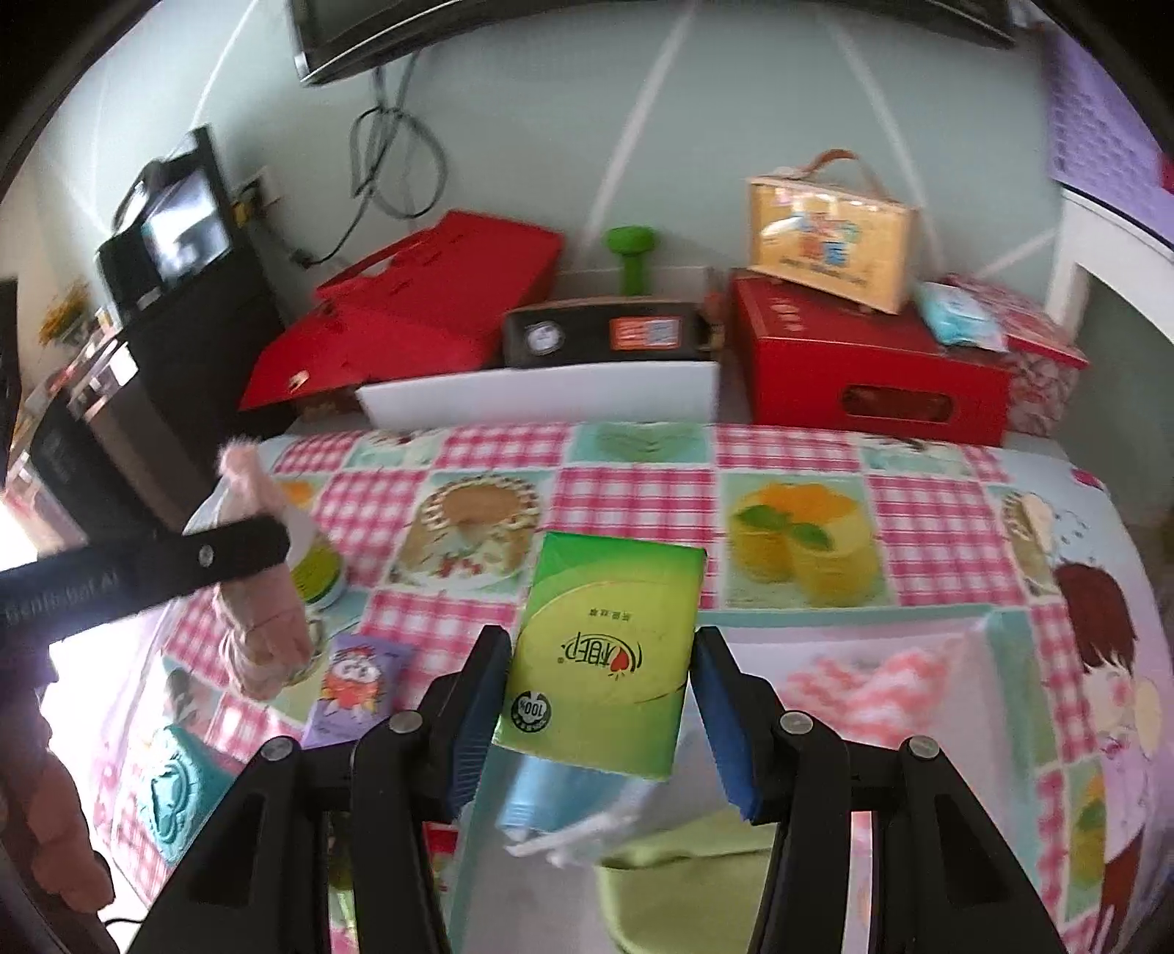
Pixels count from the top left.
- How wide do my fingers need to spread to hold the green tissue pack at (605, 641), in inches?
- 1.7 in
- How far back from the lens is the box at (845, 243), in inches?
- 15.1 in
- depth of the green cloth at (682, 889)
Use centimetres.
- 14.2 cm
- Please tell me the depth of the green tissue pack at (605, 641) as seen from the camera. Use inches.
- 4.3 in
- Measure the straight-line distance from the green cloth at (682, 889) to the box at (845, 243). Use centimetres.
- 58.3 cm
